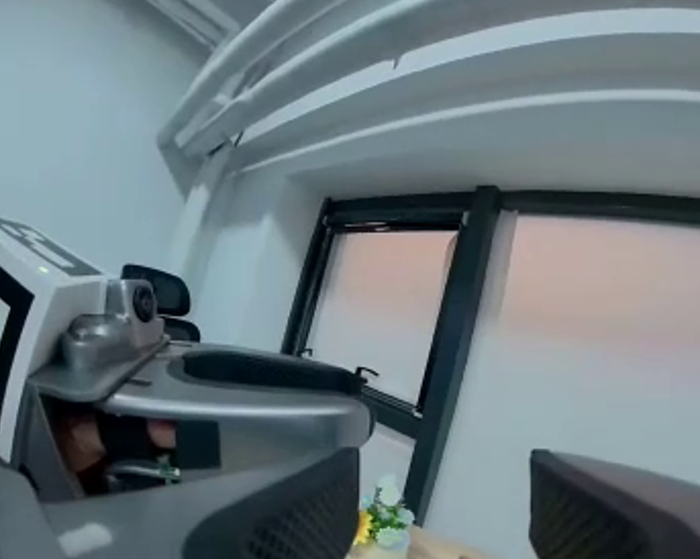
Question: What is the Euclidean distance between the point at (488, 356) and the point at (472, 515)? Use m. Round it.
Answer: Straight line: 0.56 m.

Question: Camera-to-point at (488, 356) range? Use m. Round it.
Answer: The depth is 0.92 m.

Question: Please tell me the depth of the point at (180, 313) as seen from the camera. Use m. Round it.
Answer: Depth: 1.31 m.

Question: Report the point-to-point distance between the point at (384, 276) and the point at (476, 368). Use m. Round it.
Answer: approx 0.57 m

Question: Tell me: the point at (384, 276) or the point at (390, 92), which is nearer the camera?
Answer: The point at (390, 92) sits closer.

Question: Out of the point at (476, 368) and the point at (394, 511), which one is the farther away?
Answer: The point at (476, 368) is further.

